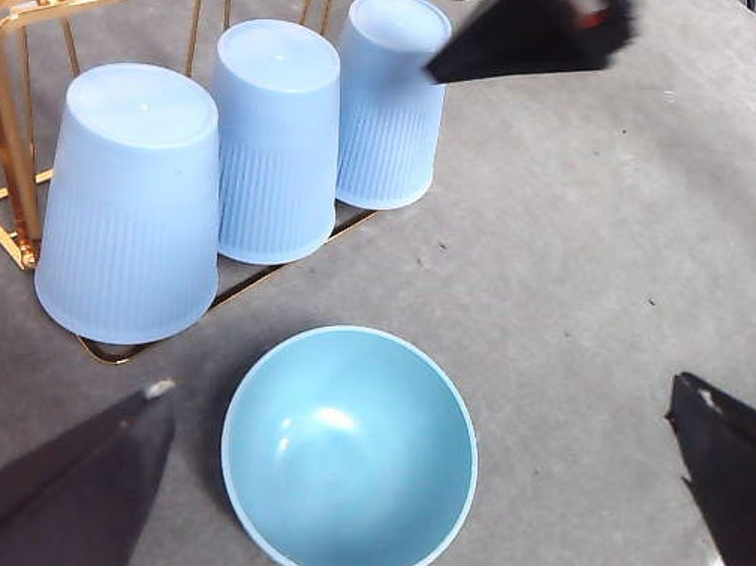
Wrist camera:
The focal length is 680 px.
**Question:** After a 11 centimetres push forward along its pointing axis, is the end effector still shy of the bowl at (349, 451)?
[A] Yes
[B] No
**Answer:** A

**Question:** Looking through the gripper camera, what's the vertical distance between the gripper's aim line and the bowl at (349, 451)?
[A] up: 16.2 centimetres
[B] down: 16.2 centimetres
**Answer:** B

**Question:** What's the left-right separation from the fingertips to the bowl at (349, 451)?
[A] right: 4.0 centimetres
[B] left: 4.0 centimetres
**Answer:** B

